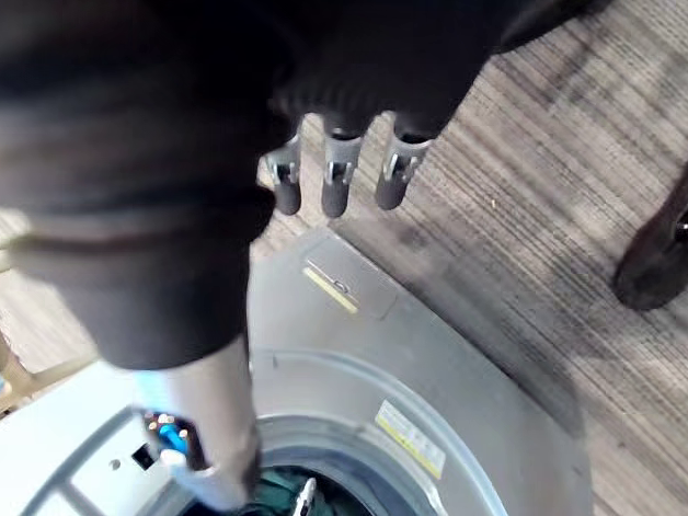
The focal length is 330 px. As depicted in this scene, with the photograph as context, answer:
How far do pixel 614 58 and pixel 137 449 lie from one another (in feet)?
1.96

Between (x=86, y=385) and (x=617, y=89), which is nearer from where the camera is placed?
(x=86, y=385)

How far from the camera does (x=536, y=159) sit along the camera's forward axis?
426 millimetres

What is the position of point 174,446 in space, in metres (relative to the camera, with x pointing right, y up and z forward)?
(-0.035, -0.039, 0.066)

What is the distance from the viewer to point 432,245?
1.747ft

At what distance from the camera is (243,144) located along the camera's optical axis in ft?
0.17

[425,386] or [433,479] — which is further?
[425,386]

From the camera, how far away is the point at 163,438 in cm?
6.5

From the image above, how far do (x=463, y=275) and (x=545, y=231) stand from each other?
126 mm

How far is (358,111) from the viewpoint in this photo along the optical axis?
7.2cm

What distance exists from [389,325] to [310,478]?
24.2 cm

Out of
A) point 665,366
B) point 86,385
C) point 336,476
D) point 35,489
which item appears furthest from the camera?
point 665,366

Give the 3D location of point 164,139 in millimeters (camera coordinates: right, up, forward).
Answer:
(-23, 15, 43)

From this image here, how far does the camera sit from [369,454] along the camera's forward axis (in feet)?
1.21

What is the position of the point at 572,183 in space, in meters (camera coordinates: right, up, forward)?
(0.279, 0.091, 0.421)

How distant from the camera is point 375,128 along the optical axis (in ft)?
1.64

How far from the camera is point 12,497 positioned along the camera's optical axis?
21.8 cm

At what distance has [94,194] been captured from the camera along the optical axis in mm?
43

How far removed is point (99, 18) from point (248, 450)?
8.3cm

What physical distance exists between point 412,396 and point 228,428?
41.7 cm

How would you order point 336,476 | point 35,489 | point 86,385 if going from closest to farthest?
point 35,489 < point 86,385 < point 336,476

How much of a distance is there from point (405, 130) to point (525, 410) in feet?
1.91
